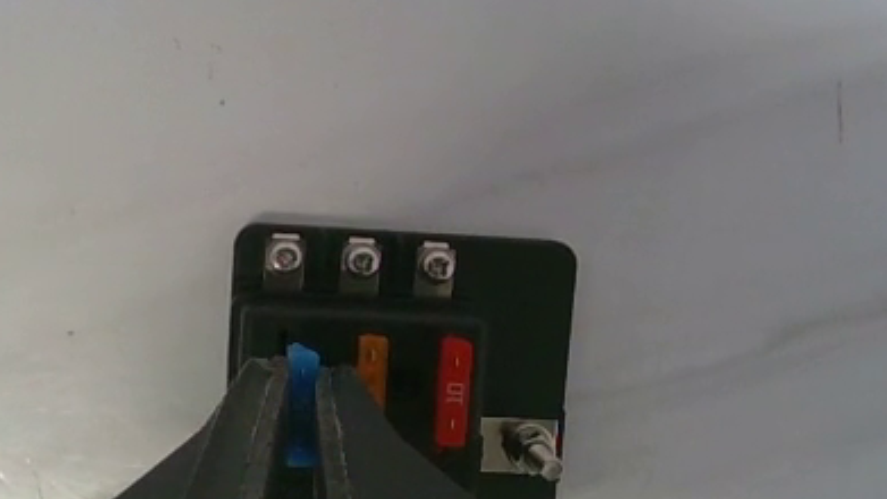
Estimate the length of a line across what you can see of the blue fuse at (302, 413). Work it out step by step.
Real size ~ 1.9 cm
Edges: (302, 345), (302, 466)
Apparent size = 466 - 345 = 121 px
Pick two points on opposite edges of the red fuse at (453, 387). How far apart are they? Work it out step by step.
Real size ~ 2.2 cm
Edges: (449, 448), (457, 337)
Apparent size = sqrt((457 - 449)**2 + (448 - 337)**2) = 111 px
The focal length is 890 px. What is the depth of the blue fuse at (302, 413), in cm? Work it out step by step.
Distance = focal length * real size / apparent size = 890 * 1.9 / 121 = 14.0 cm
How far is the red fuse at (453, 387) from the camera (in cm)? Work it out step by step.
Distance = focal length * real size / apparent size = 890 * 2.2 / 111 = 17.6 cm
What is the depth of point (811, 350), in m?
0.203
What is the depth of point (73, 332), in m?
0.186
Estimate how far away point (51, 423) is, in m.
0.188
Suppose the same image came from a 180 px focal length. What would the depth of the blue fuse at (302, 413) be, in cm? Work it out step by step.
Distance = focal length * real size / apparent size = 180 * 1.9 / 121 = 2.8 cm
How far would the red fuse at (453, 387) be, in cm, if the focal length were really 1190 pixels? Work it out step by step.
Distance = focal length * real size / apparent size = 1190 * 2.2 / 111 = 23.6 cm
